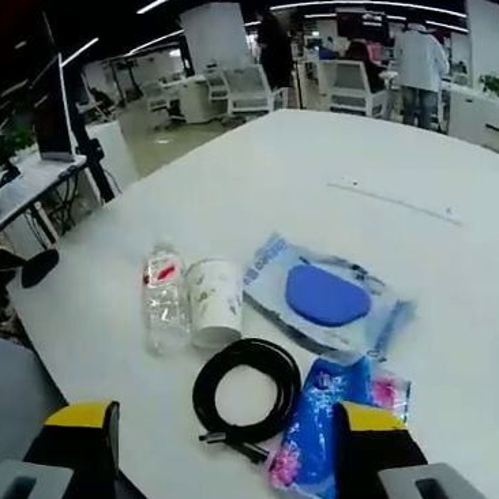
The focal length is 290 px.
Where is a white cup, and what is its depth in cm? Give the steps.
Position in the image: (214, 281)
Edge pixels: (214, 259), (214, 348)
Apparent span = 348 − 259 = 89 px
Real span ≈ 9.6 cm
Depth = focal length × real span / apparent span = 290 × 9.6 / 89 = 31.3 cm
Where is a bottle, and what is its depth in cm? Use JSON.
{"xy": [165, 306], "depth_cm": 31.5}
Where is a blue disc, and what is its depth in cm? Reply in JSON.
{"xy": [321, 296], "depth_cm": 32.0}
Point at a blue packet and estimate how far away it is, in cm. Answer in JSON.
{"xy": [368, 336], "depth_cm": 27.0}
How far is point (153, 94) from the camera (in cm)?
402.7
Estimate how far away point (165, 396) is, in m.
0.283
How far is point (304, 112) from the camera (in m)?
0.957
